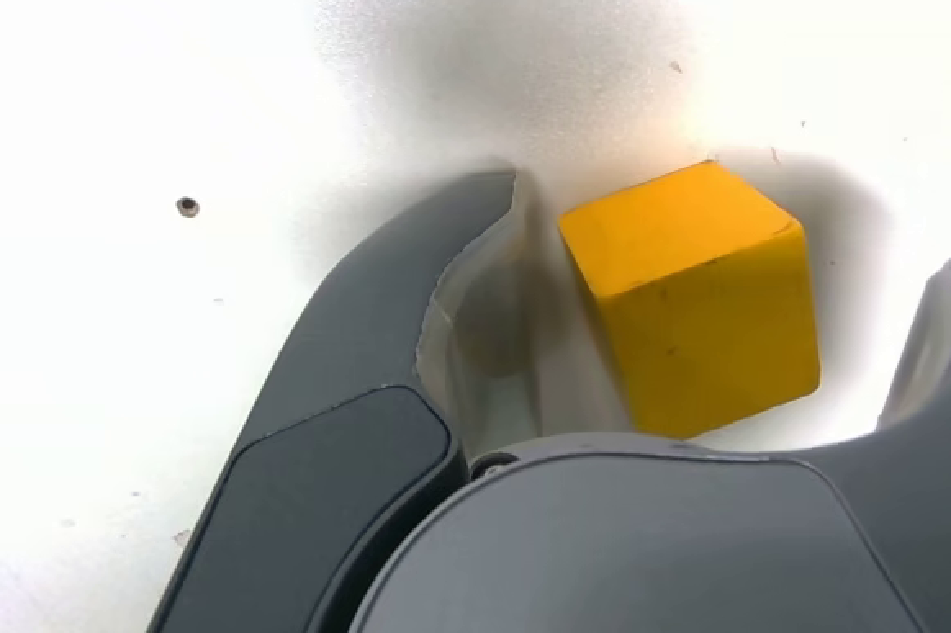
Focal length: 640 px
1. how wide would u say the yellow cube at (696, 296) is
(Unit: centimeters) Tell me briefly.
From the image, the width of the yellow cube at (696, 296) is estimated at 4.1 centimeters.
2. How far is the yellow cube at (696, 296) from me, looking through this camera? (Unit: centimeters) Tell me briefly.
Relative to the camera, the yellow cube at (696, 296) sits at a depth of 11.9 centimeters.
